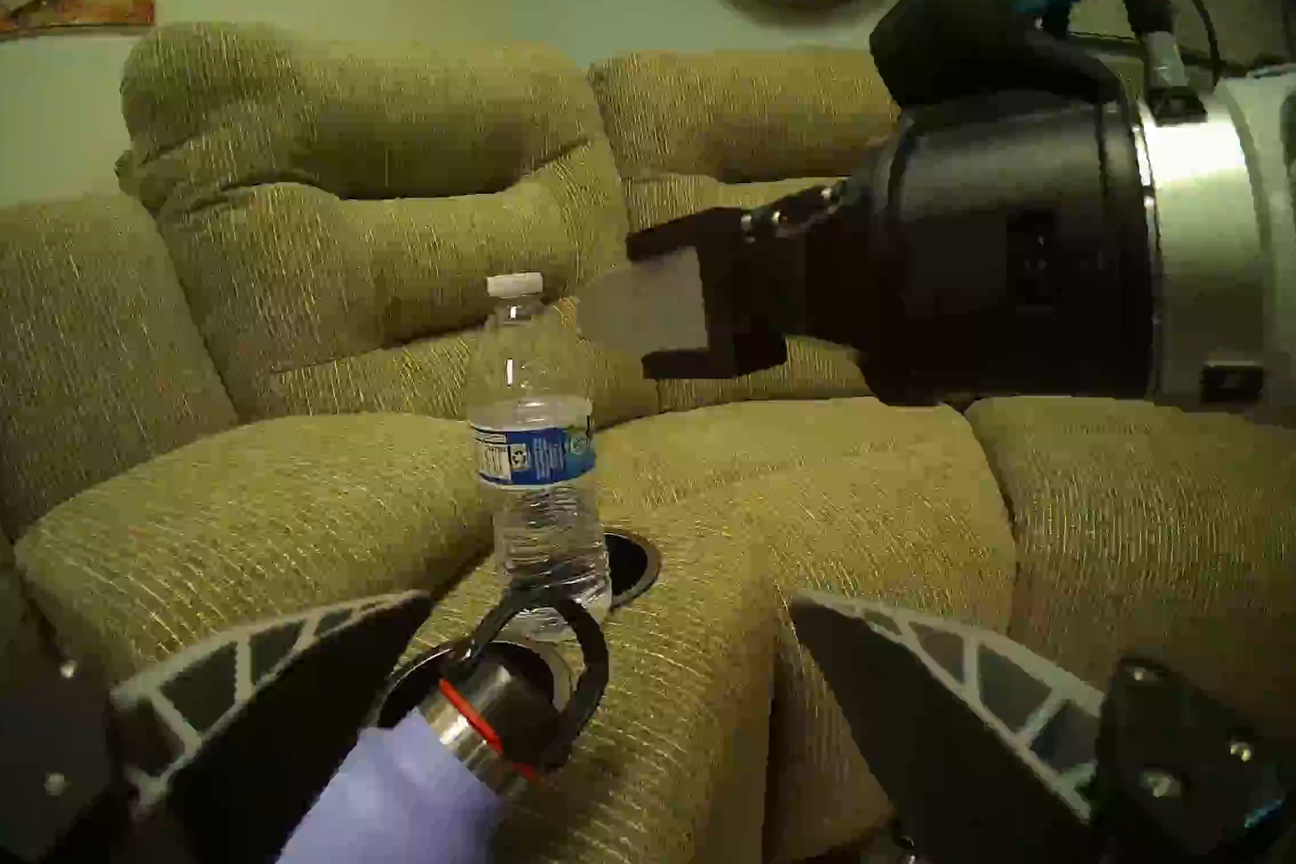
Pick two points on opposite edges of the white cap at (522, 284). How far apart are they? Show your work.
True size ≈ 2.8 cm
Edges: (487, 288), (543, 282)
Size in pixels = √((543 − 487)² + (288 − 282)²) = 56 px
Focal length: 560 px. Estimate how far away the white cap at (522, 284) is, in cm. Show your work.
Depth = focal length × true size ÷ size in pixels = 560 × 2.8 ÷ 56 = 28.0 cm
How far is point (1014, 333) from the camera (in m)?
0.115
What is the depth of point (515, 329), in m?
0.270
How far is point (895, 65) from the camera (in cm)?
13.2
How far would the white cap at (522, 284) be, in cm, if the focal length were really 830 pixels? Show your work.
Depth = focal length × true size ÷ size in pixels = 830 × 2.8 ÷ 56 = 41.5 cm
